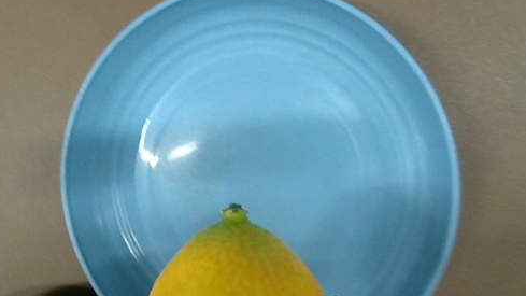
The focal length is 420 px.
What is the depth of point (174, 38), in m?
0.21
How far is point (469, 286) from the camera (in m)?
0.21
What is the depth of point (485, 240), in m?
0.21
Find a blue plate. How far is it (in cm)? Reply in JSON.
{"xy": [256, 94], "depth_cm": 21.4}
